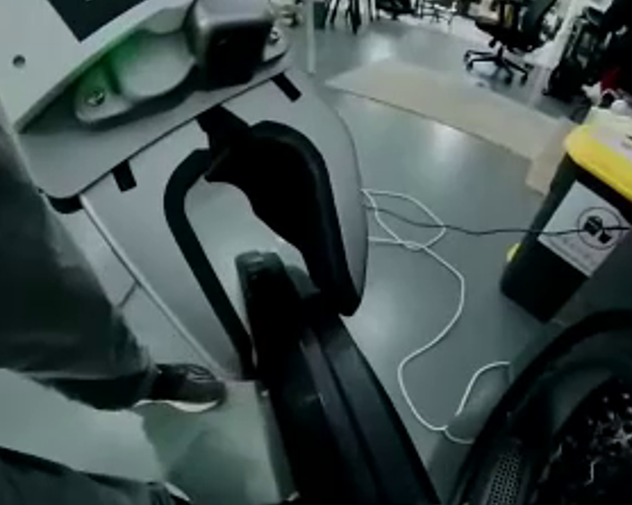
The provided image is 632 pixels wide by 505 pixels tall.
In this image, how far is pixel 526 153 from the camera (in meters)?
1.866

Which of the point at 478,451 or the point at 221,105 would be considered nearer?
the point at 221,105

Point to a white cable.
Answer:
[462,290]

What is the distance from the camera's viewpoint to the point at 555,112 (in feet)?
8.431

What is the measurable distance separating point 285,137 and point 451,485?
0.812 meters

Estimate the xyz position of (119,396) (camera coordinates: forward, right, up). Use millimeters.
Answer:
(613, -406, -269)

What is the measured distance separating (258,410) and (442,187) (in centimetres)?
121.1

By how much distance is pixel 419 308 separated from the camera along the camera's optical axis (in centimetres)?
101.0

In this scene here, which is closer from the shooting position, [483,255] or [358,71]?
[483,255]

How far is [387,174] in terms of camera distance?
1.557 meters

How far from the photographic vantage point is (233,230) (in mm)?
1274

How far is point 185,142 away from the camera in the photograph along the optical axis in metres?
0.124

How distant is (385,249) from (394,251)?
33mm

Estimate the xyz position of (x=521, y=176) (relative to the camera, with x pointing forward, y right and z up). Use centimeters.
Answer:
(165.6, 105.3, 44.4)

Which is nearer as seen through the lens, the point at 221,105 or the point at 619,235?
the point at 221,105

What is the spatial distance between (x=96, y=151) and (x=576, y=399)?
50.7 centimetres

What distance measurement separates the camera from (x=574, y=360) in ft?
1.033

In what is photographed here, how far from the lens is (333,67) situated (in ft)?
8.999
